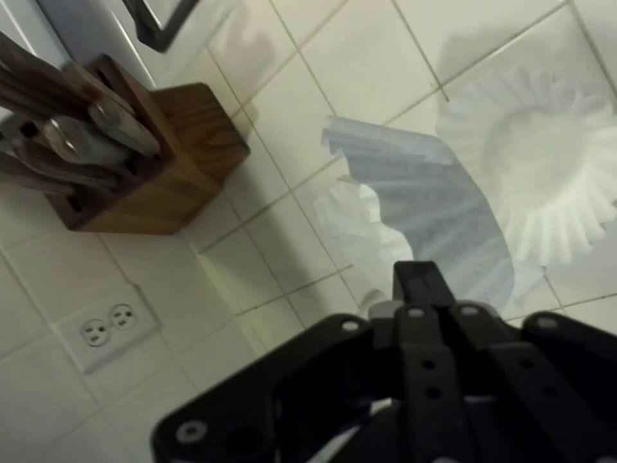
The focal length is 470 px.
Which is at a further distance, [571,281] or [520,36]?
[571,281]

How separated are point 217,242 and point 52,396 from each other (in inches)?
10.76

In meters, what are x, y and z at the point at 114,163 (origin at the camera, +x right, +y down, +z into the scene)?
(-0.165, -0.058, 0.411)

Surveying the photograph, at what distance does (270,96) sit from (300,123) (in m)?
0.048

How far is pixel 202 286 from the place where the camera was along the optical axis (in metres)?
0.723

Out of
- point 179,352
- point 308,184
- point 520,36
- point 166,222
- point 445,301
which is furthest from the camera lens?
point 179,352

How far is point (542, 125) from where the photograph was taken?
36.2cm

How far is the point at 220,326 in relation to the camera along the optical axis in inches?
28.30

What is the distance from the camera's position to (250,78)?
0.536m

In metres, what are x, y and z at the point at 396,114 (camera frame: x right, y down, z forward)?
(0.083, -0.110, 0.440)

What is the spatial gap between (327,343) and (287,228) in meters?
0.481

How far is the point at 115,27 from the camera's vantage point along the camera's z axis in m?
0.651

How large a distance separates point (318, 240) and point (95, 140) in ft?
0.895

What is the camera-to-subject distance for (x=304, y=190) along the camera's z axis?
0.547 m

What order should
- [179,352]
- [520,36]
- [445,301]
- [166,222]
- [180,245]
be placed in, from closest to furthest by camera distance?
[445,301]
[520,36]
[166,222]
[179,352]
[180,245]

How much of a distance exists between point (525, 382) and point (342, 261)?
18.26 inches

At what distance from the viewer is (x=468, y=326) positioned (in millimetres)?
119

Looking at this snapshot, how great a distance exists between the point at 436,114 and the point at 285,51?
0.177 m

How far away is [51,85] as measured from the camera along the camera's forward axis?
345mm

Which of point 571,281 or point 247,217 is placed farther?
point 247,217

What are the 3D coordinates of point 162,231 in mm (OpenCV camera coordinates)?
(-204, 1, 673)

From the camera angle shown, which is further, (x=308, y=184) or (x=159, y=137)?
(x=308, y=184)

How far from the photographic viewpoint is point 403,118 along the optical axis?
437 millimetres
